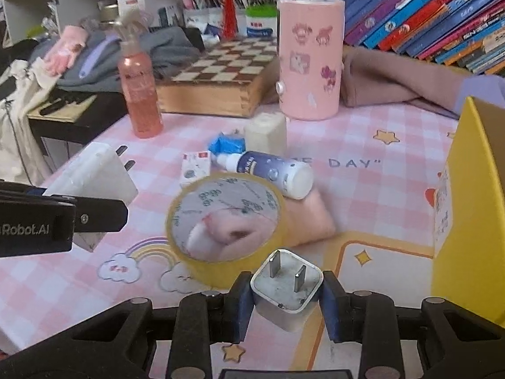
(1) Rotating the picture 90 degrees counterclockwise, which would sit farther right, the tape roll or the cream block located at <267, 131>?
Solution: the tape roll
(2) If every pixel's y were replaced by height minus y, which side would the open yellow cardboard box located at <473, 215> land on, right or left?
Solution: right
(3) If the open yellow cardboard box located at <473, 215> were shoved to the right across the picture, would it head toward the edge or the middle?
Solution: the edge
